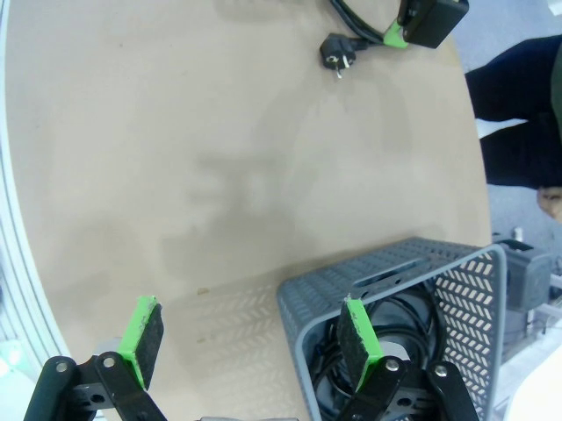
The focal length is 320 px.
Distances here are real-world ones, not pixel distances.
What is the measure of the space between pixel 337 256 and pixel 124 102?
0.947 ft

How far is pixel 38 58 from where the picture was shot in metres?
0.259

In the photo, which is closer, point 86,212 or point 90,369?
point 90,369

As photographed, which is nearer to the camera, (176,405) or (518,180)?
(176,405)

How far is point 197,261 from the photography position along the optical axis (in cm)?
32.4

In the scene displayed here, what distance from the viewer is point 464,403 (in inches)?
2.66

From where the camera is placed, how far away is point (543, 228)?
5.091 feet

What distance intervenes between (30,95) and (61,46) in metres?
0.065

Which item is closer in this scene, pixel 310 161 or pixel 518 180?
pixel 310 161

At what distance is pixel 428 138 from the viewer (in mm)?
367

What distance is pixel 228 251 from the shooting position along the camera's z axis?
33.0cm

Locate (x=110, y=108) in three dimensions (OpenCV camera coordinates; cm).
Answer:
(-17.9, -11.5, 28.8)

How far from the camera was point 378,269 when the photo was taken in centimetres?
29.9

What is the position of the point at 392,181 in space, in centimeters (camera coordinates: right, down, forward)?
(13.2, -4.2, 36.1)

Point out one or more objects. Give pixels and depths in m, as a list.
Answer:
- basket (395, 281): 0.250 m
- wall plug (335, 51): 0.301 m

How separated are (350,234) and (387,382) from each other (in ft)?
0.935

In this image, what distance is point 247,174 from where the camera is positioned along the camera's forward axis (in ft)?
1.069
